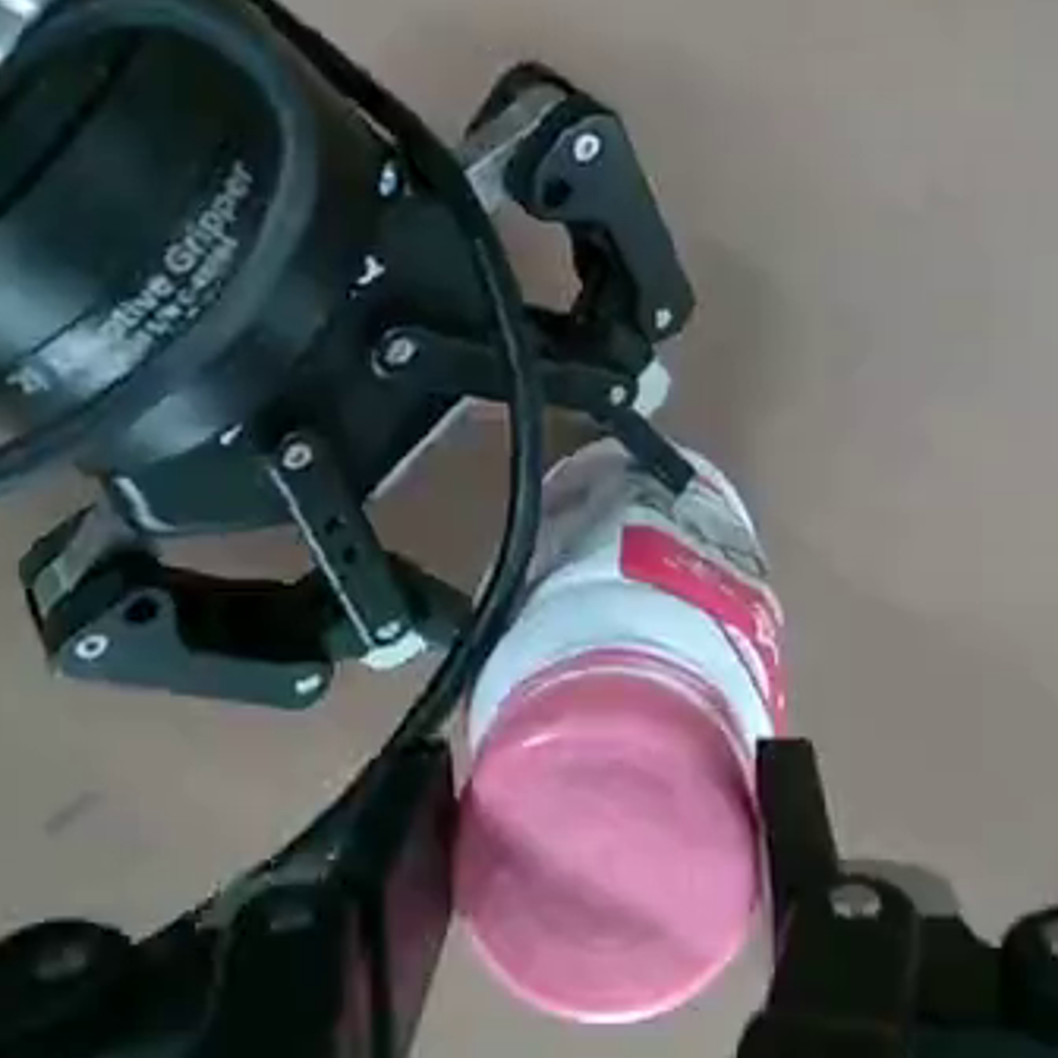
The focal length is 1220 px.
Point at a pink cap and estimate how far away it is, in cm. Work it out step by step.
Location: (606, 829)
Endpoints: (607, 656), (607, 1021)
Size in pixels = 1021 - 656 = 365 px
True size ≈ 4.2 cm
Depth = focal length * true size / size in pixels = 1220 * 4.2 / 365 = 14.0 cm
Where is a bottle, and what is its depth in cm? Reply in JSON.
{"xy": [628, 694], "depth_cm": 14.9}
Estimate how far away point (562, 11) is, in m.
0.336
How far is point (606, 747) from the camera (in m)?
0.145
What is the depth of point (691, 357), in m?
0.343
